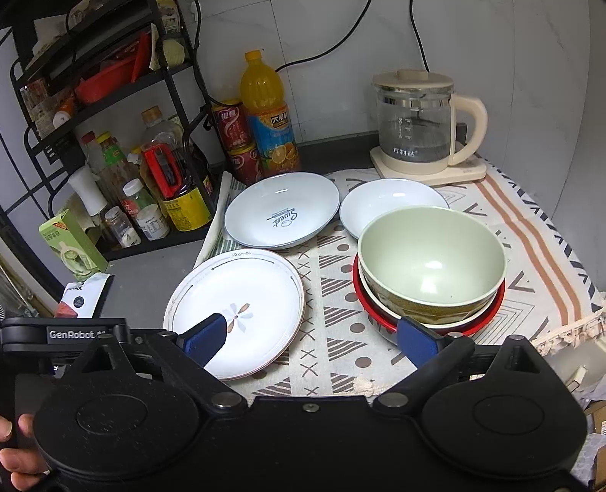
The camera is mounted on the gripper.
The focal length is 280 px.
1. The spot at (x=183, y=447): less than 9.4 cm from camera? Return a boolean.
true
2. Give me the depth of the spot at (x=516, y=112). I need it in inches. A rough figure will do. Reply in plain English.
Relative to the camera, the spot at (x=516, y=112) sits at a depth of 21 in.
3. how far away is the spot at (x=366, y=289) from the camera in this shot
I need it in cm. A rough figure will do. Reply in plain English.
Along the camera's viewing axis, the spot at (x=366, y=289) is 26 cm out.
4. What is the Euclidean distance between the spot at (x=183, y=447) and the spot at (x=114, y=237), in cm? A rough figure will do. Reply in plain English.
The real-world distance between the spot at (x=183, y=447) and the spot at (x=114, y=237) is approximately 62 cm.
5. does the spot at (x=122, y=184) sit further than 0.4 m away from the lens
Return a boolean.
true
